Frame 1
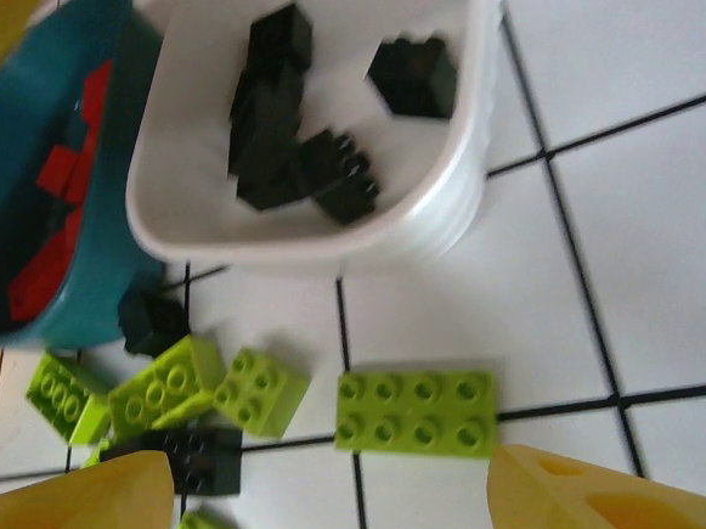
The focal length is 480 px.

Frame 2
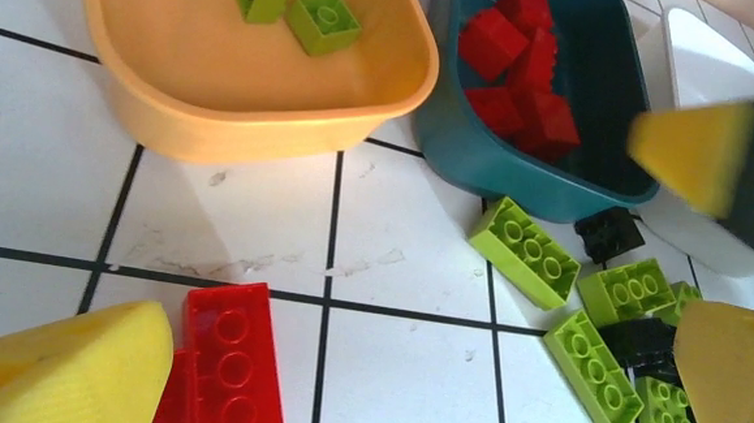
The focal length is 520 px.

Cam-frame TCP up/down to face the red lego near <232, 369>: Down.
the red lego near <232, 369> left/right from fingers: Left: 0.071 m.
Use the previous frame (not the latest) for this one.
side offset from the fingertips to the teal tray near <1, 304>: Left: 0.227 m.
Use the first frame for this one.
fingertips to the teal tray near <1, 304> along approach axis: 0.231 m.
